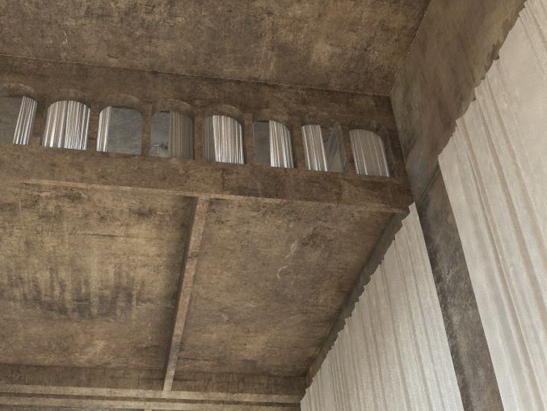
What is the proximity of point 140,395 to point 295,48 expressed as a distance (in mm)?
9096

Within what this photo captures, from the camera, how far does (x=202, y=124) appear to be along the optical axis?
12333 millimetres

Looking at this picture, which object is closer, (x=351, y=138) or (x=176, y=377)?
(x=351, y=138)

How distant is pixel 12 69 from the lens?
12.2m

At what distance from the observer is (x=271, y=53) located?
12.9 m

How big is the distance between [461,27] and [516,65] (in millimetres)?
2256

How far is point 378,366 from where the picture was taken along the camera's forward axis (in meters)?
12.4

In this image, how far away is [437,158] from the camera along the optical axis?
11417mm

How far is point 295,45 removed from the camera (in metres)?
12.8

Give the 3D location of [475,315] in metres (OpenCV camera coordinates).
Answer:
(2.73, 1.49, 9.66)

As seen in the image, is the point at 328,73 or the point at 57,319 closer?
the point at 328,73

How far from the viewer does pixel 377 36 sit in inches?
503

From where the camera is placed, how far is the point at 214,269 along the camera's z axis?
549 inches

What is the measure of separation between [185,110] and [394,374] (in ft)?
19.1

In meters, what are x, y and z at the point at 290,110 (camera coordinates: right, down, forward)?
(0.29, -1.67, 13.02)

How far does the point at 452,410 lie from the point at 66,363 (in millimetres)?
10161

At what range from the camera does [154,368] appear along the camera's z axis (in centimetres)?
1695

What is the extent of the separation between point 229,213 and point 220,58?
8.93 feet

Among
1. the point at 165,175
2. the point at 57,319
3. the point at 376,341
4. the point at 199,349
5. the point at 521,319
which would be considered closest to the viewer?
the point at 521,319

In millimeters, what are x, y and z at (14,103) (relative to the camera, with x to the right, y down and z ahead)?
(-5769, -2251, 15916)

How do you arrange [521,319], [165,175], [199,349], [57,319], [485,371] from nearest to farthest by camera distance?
[521,319], [485,371], [165,175], [57,319], [199,349]

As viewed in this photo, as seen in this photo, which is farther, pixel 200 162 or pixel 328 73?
pixel 328 73

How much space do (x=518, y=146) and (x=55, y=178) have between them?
6.62 meters
